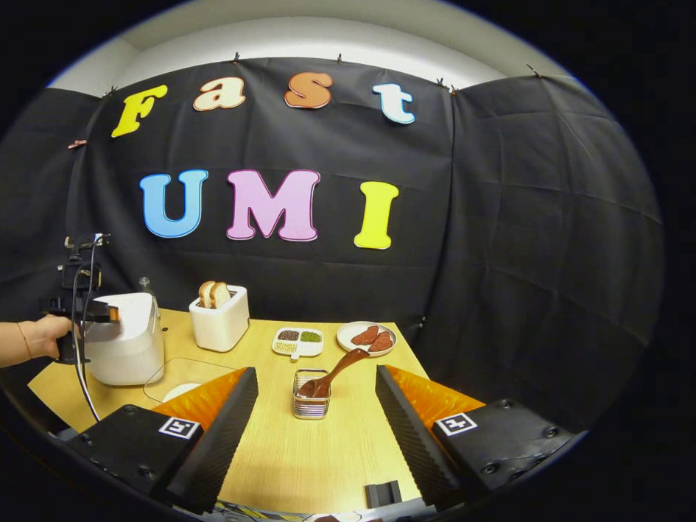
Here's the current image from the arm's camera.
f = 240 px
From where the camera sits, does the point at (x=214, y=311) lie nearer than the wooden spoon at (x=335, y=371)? No.
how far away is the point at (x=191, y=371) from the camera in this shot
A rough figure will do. 46 centimeters.
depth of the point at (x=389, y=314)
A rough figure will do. 103 centimeters.
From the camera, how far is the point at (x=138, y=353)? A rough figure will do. 32 centimeters.
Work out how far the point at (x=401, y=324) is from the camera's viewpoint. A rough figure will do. 106 centimeters.
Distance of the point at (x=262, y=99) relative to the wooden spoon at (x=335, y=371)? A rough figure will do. 108 centimeters.
